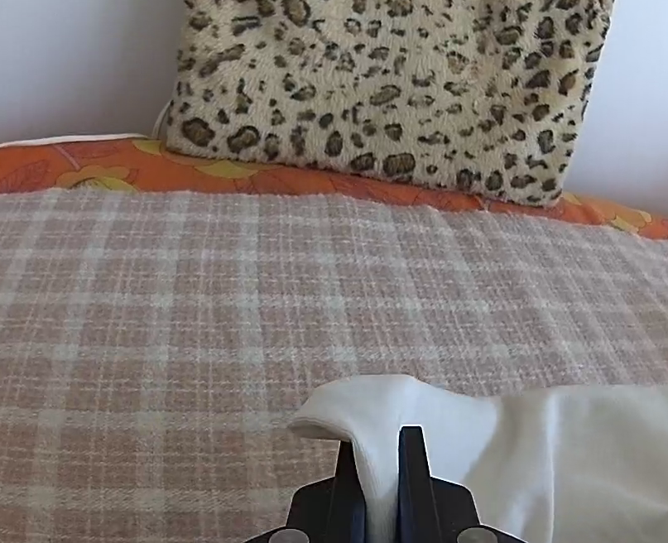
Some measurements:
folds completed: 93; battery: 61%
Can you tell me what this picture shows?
A black two-fingered gripper holds a piece of white fabric over a plaid blanket, with a leopard-print cushion and an orange floral fabric behind it.
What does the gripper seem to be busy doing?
Handling a white cloth
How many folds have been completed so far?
So far, 93 folds have been completed.
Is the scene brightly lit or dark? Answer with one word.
Bright
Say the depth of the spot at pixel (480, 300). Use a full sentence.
Measured from the camera, the spot at pixel (480, 300) is 32.4 centimetres away.
